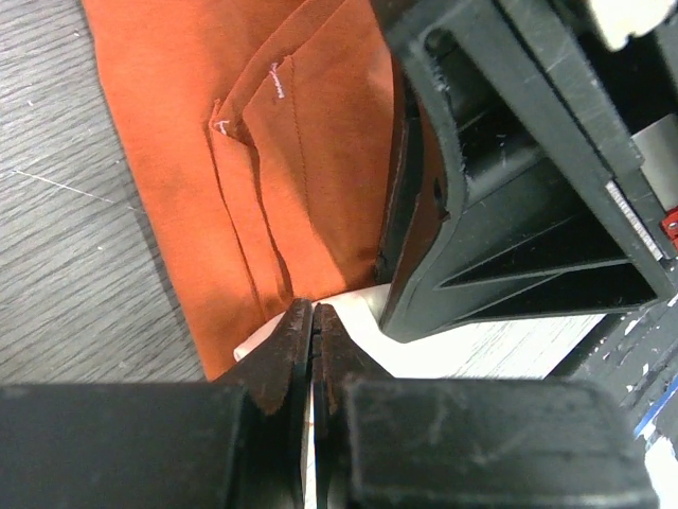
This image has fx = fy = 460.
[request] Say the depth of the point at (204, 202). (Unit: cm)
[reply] Estimated at 13.9 centimeters.
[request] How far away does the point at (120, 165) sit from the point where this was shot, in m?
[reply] About 0.132 meters from the camera.
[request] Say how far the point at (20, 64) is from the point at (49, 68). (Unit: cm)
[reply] Straight line: 0.7 centimeters.
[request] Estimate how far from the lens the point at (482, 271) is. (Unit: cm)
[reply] I'd estimate 12.3 centimeters.
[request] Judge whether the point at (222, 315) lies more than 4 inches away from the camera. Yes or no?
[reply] yes
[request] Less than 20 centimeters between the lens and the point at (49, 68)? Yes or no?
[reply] yes
